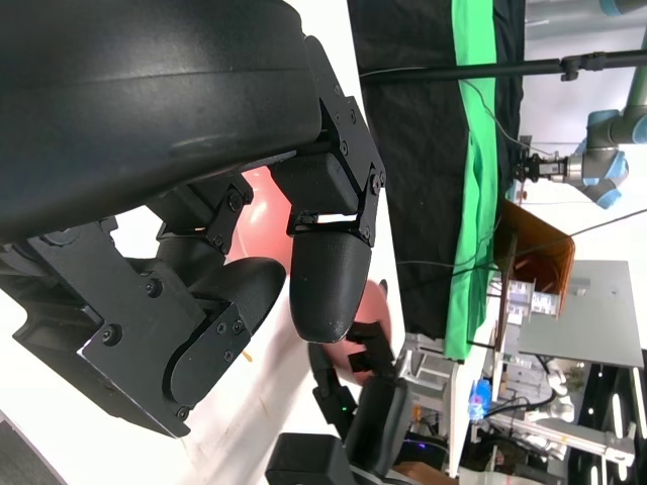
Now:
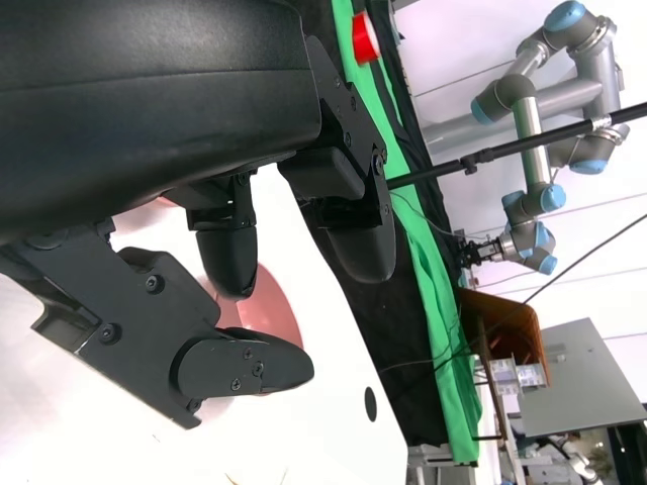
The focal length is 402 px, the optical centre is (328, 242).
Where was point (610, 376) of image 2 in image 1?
[622, 321]
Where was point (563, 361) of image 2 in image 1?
[582, 295]
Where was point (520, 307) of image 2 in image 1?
[561, 239]
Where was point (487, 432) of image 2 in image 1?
[482, 340]
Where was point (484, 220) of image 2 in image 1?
[559, 132]
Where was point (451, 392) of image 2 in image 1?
[462, 298]
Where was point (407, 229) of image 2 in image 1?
[471, 128]
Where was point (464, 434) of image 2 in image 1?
[461, 336]
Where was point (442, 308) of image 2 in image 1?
[480, 218]
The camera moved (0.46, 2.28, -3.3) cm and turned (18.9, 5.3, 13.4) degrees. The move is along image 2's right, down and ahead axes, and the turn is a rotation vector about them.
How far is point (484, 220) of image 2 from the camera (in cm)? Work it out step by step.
Match in image 1: (559, 132)
Lens distortion: small
Corrected for the turn = (559, 132) rotated by (-18.9, -5.3, -13.4) degrees = (488, 227)
Shift in y = 227 - 220 = 7 px, too small to triangulate
Depth ~ 182.6 cm
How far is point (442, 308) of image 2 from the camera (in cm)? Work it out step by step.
Match in image 1: (480, 218)
Lens distortion: small
Corrected for the turn = (480, 218) rotated by (-18.9, -5.3, -13.4) degrees = (448, 320)
Shift in y = 320 - 308 = 12 px
Pixels from centre = 320 - 242 = 78 px
Depth = (focal length * move down - pixels from centre * move ahead) / shift = (402 * 2.28 - 78 * (-3.3)) / 12 = (916.56 - (-257.4)) / 12 = 1173.96 / 12 = 97.8 cm
